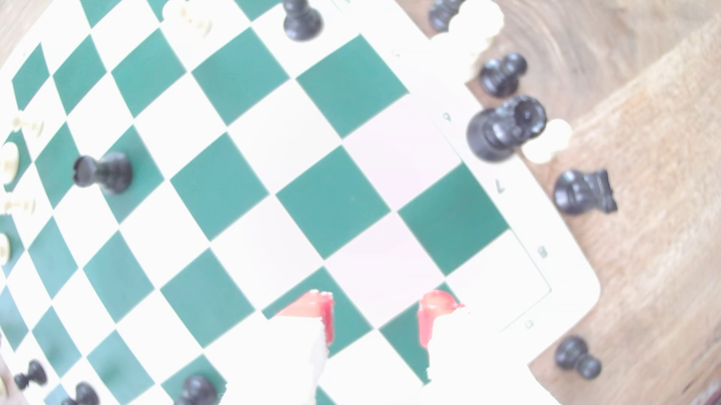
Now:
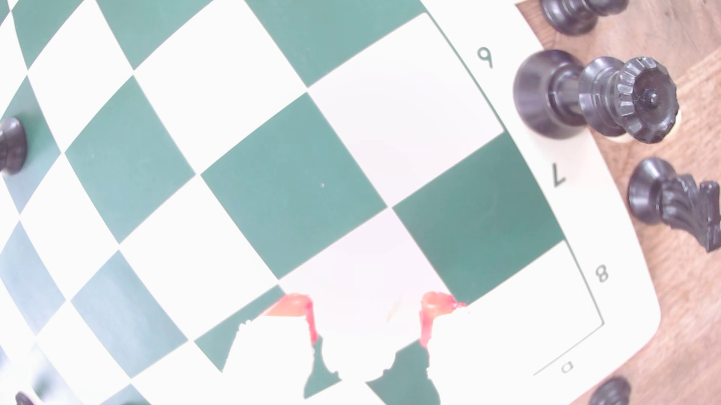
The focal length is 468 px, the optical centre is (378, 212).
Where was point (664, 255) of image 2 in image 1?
[593, 239]
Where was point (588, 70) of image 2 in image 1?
[499, 110]
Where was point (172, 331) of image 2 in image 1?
[243, 304]
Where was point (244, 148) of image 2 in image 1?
[303, 177]
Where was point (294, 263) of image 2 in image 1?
[334, 248]
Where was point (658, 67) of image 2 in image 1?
[529, 99]
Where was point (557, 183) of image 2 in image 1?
[499, 192]
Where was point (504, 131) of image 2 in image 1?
[461, 161]
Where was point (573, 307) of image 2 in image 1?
[524, 277]
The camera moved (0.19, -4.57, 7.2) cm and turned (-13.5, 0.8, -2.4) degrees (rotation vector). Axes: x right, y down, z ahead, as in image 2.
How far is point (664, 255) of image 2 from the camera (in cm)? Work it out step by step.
In image 1: (593, 239)
Lens distortion: too large to triangulate
Depth by eye ≈ 13.1 cm
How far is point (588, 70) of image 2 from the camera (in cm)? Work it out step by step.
In image 1: (499, 110)
Lens distortion: too large to triangulate
Depth by eye ≈ 8.3 cm
